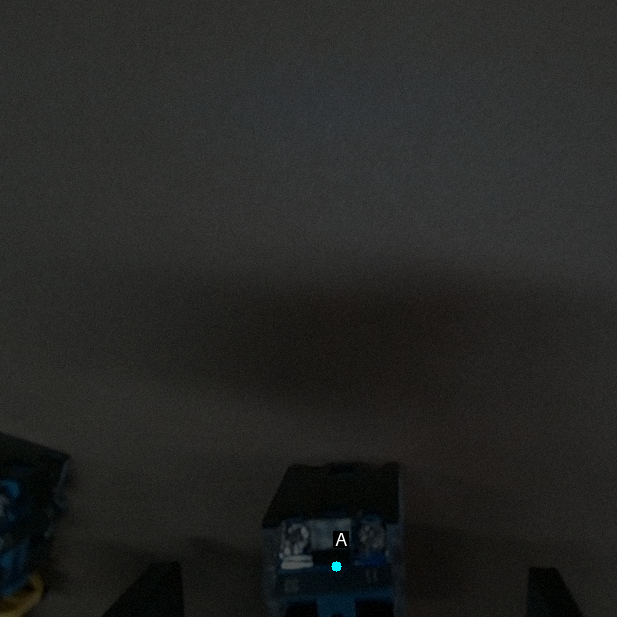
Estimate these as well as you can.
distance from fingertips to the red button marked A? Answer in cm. 4.2
